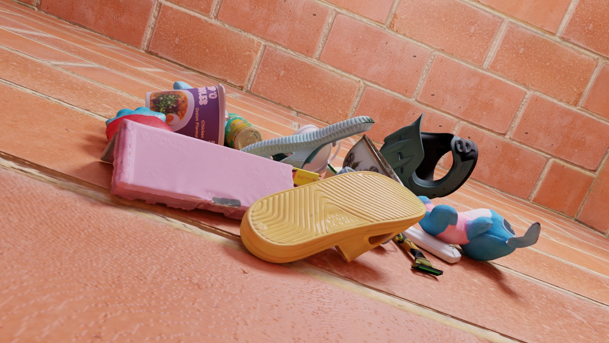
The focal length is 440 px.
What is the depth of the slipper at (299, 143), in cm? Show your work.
Opposite edges: (242, 151), (371, 118)
Real size parallel to the image plane ≈ 25.8 cm
Size in pixels = √((371 - 242)² + (151 - 118)²) = 133 px
Distance = focal length × real size / size in pixels = 440 × 25.8 / 133 = 85.4 cm
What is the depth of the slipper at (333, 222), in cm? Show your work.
Opposite edges: (246, 247), (417, 197)
Real size parallel to the image plane ≈ 22.4 cm
Size in pixels = √((417 - 246)² + (247 - 197)²) = 178 px
Distance = focal length × real size / size in pixels = 440 × 22.4 / 178 = 55.4 cm
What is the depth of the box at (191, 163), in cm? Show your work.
Opposite edges: (115, 138), (293, 187)
Real size parallel to the image plane ≈ 23.8 cm
Size in pixels = √((293 - 115)² + (187 - 138)²) = 185 px
Distance = focal length × real size / size in pixels = 440 × 23.8 / 185 = 56.6 cm
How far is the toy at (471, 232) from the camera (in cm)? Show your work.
Opposite edges: (420, 220), (534, 244)
Real size parallel to the image plane ≈ 21.2 cm
Size in pixels = √((534 - 420)² + (244 - 220)²) = 116 px
Distance = focal length × real size / size in pixels = 440 × 21.2 / 116 = 80.4 cm
